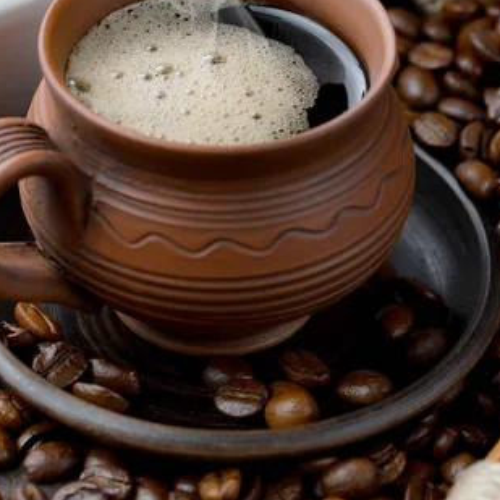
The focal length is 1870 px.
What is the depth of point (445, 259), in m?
0.47
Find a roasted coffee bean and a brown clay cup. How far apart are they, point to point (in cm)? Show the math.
Roasted coffee bean: pixel (351, 479), depth ≈ 41.3 cm
Brown clay cup: pixel (185, 196), depth ≈ 40.0 cm
Difference across the image ≈ 7.3 cm
Depth difference = 41.3 − 40.0 = 1.3 cm
Straight-line distance = √(difference across the image² + depth difference²) = √(7.3² + 1.3²) = 7.4 cm
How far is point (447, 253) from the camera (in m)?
0.48
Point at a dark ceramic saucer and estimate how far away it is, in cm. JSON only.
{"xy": [178, 381], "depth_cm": 43.7}
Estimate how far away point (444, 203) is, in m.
0.49
